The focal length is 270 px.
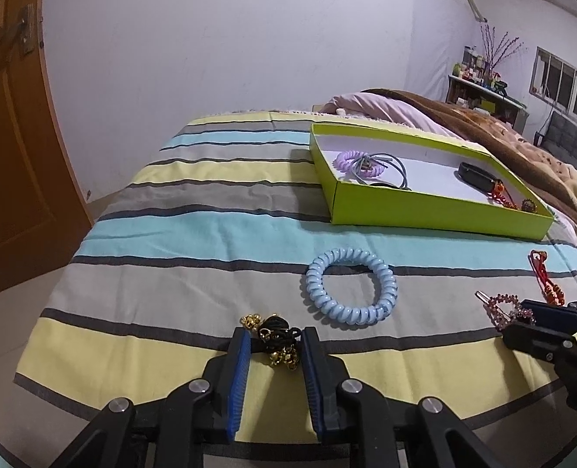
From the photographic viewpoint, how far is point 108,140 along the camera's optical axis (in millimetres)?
945

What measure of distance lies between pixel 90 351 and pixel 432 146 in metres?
0.405

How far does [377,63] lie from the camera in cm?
140.3

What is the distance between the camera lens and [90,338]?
4.38 inches

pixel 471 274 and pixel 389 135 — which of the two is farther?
pixel 389 135

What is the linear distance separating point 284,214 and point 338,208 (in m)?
0.041

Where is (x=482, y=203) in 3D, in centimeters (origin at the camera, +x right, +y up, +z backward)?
(16.3, 3.0, -18.0)

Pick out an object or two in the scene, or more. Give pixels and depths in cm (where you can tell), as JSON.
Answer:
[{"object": "pale blue coil hair tie", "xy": [351, 289]}, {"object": "bed", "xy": [193, 232], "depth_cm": 18.2}]

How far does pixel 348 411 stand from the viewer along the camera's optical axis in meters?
0.066

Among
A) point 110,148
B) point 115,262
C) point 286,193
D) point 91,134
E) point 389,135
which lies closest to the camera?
point 115,262

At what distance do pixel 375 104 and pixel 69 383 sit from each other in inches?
31.02

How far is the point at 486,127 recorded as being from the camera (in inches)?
30.54

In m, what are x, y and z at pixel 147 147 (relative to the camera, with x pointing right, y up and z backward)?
(-0.643, 0.420, -1.072)

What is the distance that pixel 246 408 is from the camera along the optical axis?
96 millimetres

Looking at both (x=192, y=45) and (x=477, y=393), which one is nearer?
(x=477, y=393)

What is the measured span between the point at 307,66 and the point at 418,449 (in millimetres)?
1517

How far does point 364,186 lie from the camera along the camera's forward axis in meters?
0.174

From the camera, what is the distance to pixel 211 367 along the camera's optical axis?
0.280 ft
